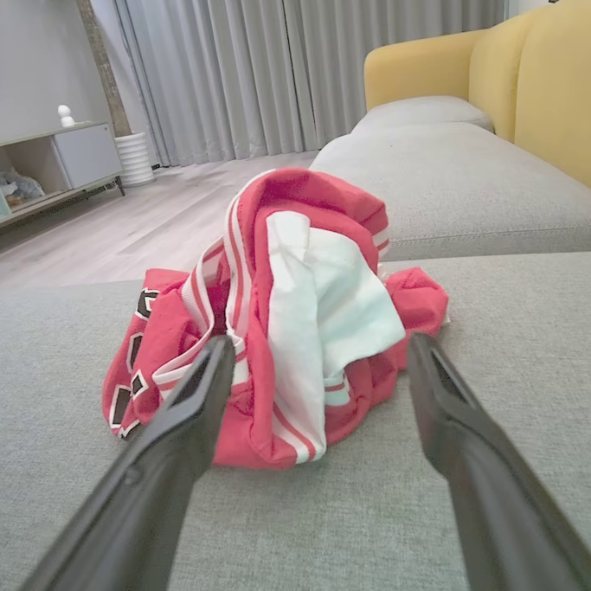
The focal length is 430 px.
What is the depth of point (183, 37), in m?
3.478
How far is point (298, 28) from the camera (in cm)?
328.1
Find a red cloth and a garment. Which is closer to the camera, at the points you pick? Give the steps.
Red cloth: pixel (200, 304), depth ≈ 24.1 cm
Garment: pixel (281, 289), depth ≈ 19.9 cm
Comparison: 19.9 < 24.1
Closer: garment
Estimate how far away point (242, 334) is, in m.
0.212
